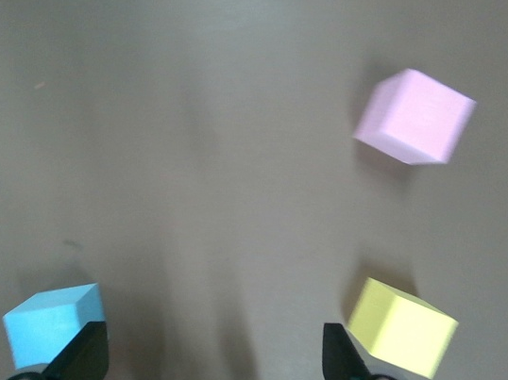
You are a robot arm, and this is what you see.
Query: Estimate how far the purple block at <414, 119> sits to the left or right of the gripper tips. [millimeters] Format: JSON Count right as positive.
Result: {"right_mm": 164}
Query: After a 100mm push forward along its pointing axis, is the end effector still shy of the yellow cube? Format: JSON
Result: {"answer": true}
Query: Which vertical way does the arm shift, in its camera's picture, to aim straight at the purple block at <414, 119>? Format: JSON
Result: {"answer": "up"}
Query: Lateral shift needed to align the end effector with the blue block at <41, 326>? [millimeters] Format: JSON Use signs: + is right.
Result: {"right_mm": -152}
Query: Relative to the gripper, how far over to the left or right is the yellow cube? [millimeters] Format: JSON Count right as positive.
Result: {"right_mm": 161}
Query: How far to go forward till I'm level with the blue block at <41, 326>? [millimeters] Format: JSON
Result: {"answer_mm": 130}
